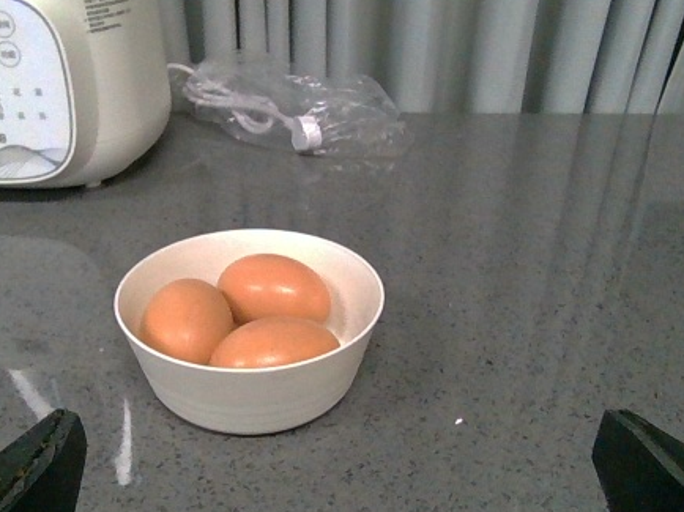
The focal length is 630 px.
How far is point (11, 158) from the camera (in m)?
0.453
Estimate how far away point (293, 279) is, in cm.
30.0
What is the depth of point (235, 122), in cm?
62.2
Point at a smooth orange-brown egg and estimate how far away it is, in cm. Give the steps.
Location: (263, 285)
Edges: (219, 288), (327, 288)
Apparent size = 327 - 219 = 108 px
Physical size ≈ 5.2 cm
Depth = focal length × physical size / apparent size = 630 × 5.2 / 108 = 30.3 cm
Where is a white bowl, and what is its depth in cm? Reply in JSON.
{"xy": [232, 400], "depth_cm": 24.2}
